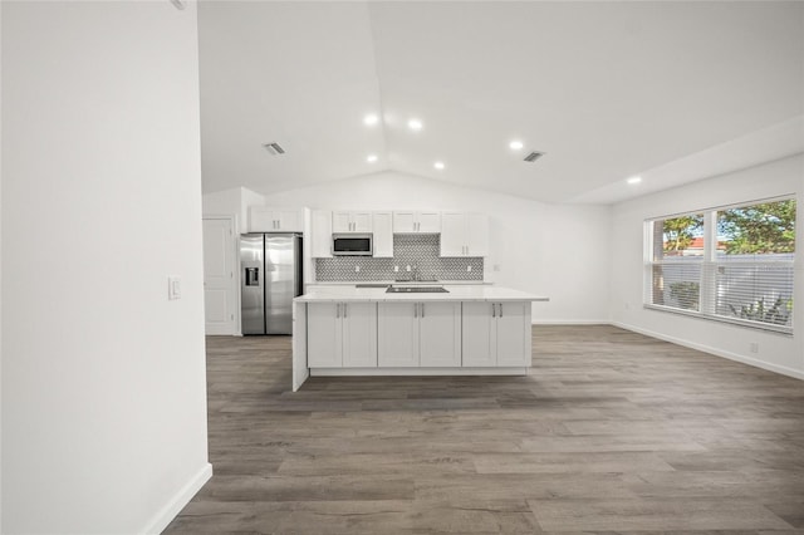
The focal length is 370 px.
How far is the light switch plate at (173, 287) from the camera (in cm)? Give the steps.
Endpoints: (173, 276), (173, 300)
True span ≈ 11.1 cm
Apparent span = 300 − 276 = 24 px
Distance = focal length × true span ÷ apparent span = 370 × 11.1 ÷ 24 = 171.1 cm
